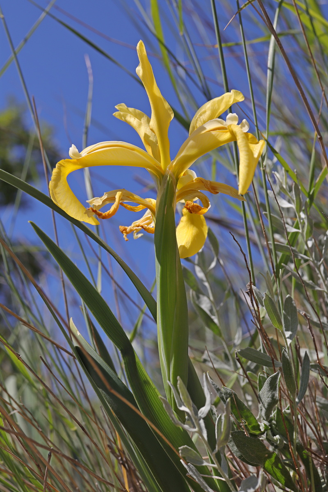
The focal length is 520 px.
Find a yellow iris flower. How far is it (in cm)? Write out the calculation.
Pixel: (161, 160)
Edges: (52, 199), (249, 133)
Apparent size = sqrt((249 - 52)**2 + (199 - 133)**2) = 208 px
True size ~ 8.9 cm
Depth = focal length * true size / apparent size = 520 * 8.9 / 208 = 22.2 cm
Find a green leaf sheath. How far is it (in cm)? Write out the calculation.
Pixel: (170, 291)
Edges: (167, 173), (174, 407)
Apparent size = sqrt((174 - 167)**2 + (407 - 173)**2) = 234 px
True size ~ 9.0 cm
Depth = focal length * true size / apparent size = 520 * 9.0 / 234 = 20.0 cm
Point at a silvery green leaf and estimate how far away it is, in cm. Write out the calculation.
Pixel: (304, 378)
Edges: (297, 404), (307, 352)
Apparent size = sqrt((307 - 297)**2 + (404 - 352)**2) = 53 px
True size ~ 1.9 cm
Depth = focal length * true size / apparent size = 520 * 1.9 / 53 = 18.6 cm
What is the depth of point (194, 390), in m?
0.200
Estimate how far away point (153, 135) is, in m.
0.231
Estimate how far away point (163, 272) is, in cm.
20.2
